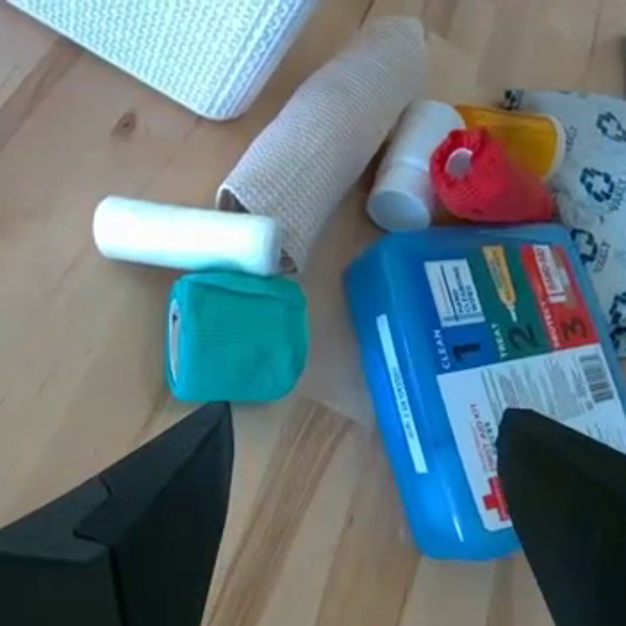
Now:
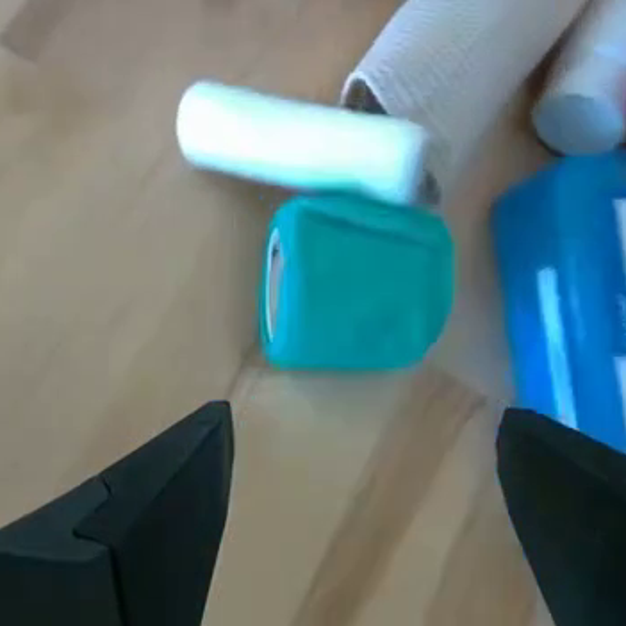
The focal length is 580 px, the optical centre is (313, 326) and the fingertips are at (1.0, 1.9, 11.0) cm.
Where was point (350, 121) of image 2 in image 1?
[222, 219]
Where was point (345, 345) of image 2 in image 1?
[230, 383]
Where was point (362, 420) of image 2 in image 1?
[255, 443]
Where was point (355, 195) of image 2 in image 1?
[230, 270]
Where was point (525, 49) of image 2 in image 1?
[350, 161]
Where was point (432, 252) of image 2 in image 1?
[290, 307]
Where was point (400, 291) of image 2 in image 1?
[268, 336]
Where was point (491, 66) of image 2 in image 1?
[324, 175]
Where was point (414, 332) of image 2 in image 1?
[283, 370]
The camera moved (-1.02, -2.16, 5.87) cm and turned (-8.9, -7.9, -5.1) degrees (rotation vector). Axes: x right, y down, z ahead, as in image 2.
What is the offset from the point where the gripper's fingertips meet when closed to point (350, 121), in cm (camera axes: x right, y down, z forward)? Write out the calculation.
Same point in image 1: (222, 219)
Lens distortion: small
Without the rotation = (222, 219) rotated by (8.9, 7.9, 5.1) degrees = (315, 120)
Parallax in x = 315 − 350 = -35 px
Pixels from centre = 315 − 313 = 2 px
Depth = (focal length × move right − pixels from centre × move ahead) / parallax = (580 × (-1.02) − 2 × 5.87) / (-35) = (-591.6 − 11.74) / (-35) = -603.34 / (-35) = 17.2 cm
Right of the camera = (x − centre x) × depth / focal length = (350 − 313) × 17.2 / 580 = 1.1 cm
Down from the camera = (y − centre y) × depth / focal length = (121 − 326) × 17.2 / 580 = -6.1 cm
Offset = (right, down, depth) − fingertips = (1.1, -6.1, 17.2) − (1.0, 1.9, 11.0) = (0.1, -8.0, 6.2) cm
If I closed now, would that point be between the fingertips? no
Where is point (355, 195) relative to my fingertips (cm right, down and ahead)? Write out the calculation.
Same point in image 1: (230, 270)
Lens distortion: small
Without the rotation = (230, 270) rotated by (8.9, 7.9, 5.1) degrees = (319, 174)
Parallax in x = 319 − 355 = -36 px
Pixels from centre = 319 − 313 = 6 px
Depth = (focal length × move right − pixels from centre × move ahead) / parallax = (580 × (-1.02) − 6 × 5.87) / (-36) = (-591.6 − 35.22) / (-36) = -626.82 / (-36) = 17.4 cm
Right of the camera = (x − centre x) × depth / focal length = (355 − 313) × 17.4 / 580 = 1.3 cm
Down from the camera = (y − centre y) × depth / focal length = (195 − 326) × 17.4 / 580 = -3.9 cm
Offset = (right, down, depth) − fingertips = (1.3, -3.9, 17.4) − (1.0, 1.9, 11.0) = (0.3, -5.8, 6.4) cm
If I closed now, would that point be between the fingertips? no
